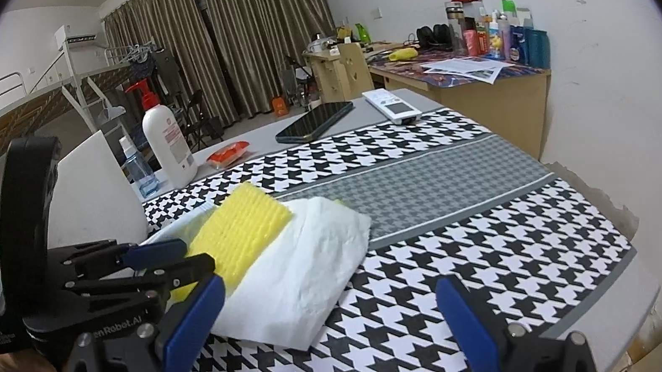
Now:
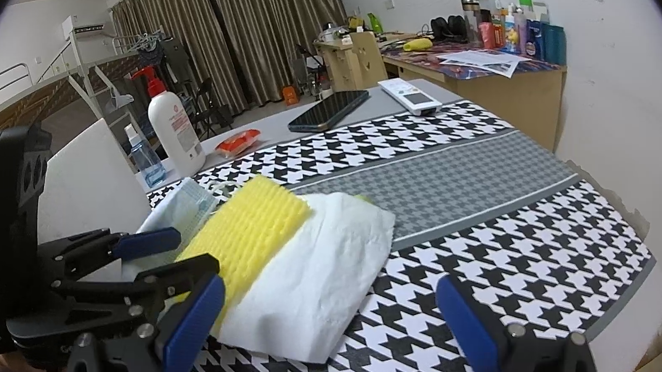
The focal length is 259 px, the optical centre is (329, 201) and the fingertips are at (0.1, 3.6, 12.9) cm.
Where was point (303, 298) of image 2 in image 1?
[285, 291]
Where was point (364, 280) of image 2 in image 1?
[341, 275]
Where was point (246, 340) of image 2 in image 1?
[235, 331]
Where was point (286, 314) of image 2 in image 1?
[270, 305]
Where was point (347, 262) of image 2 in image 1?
[325, 259]
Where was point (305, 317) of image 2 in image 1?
[286, 307]
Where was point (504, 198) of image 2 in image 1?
[478, 199]
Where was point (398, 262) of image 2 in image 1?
[375, 260]
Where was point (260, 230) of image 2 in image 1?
[247, 233]
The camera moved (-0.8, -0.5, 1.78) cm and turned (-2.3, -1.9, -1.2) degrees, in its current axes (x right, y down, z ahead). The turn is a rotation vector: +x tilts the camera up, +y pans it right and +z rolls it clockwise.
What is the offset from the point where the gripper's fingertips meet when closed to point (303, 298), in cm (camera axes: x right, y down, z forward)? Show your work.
Match in image 1: (285, 291)
Lens distortion: small
Corrected for the turn = (285, 291) rotated by (2.3, 1.9, 1.2) degrees = (293, 278)
Parallax in y = 278 - 298 = -20 px
Pixels from centre = 278 - 201 = 77 px
Depth = (focal length · move down - pixels from centre · move ahead) / parallax = (259 · (-0.5) - 77 · 1.78) / (-20) = (-129.5 - 137.06) / (-20) = -266.56 / (-20) = 13.3 cm
Right of the camera ≈ -1.4 cm
Down from the camera ≈ 5.3 cm
From the fingertips = (right, down, depth) - fingertips = (-1.4, 5.3, 13.3) - (0.1, 3.6, 12.9) = (-1.5, 1.7, 0.4) cm
Between the fingers? maybe
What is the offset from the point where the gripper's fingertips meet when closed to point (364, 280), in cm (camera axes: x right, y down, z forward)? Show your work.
Match in image 1: (341, 275)
Lens distortion: small
Corrected for the turn = (341, 275) rotated by (2.3, 1.9, 1.2) degrees = (348, 264)
Parallax in x = 348 - 364 = -16 px
Pixels from centre = 348 - 329 = 19 px
Depth = (focal length · move right - pixels from centre · move ahead) / parallax = (259 · (-0.8) - 19 · 1.78) / (-16) = (-207.2 - 33.82) / (-16) = -241.02 / (-16) = 15.1 cm
Right of the camera ≈ 2.1 cm
Down from the camera ≈ 4.8 cm
From the fingertips = (right, down, depth) - fingertips = (2.1, 4.8, 15.1) - (0.1, 3.6, 12.9) = (2.0, 1.2, 2.2) cm
Between the fingers? no
